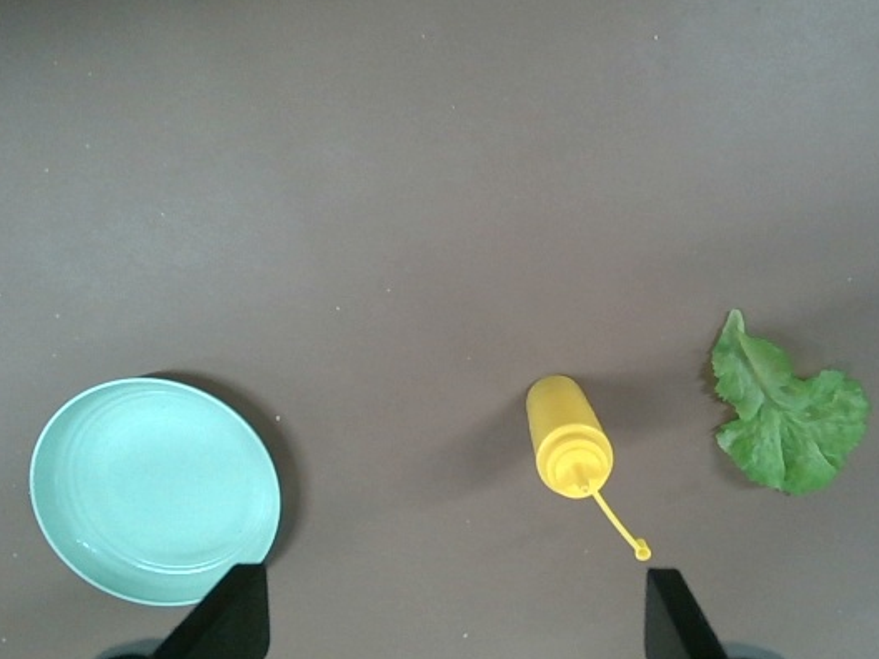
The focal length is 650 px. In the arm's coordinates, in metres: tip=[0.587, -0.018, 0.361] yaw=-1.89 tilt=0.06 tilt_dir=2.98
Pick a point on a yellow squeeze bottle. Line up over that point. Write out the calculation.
Yellow squeeze bottle: at (573, 450)
Where the gripper would land: (482, 342)
Error right in the image ≈ 0.055 m
Error up in the image ≈ -0.042 m
Image right, in the arm's axes = (cos(yaw), sin(yaw)) = (cos(-1.89), sin(-1.89)) = (-0.314, -0.949)
Image up, in the arm's axes = (-sin(yaw), cos(yaw)) = (0.949, -0.314)
Move = error right × image right + error up × image up = 0.055 × (-0.314, -0.949) + (-0.042) × (0.949, -0.314) = (-0.057, -0.039) m
New position = tip + move = (0.587, -0.018) + (-0.057, -0.039) = (0.530, -0.057) m
Distance to move = √((-0.057)² + (-0.039)²) = 0.069 m
Lined up before moving (within 0.02 m)? 0.069 ≥ 0.02, so no
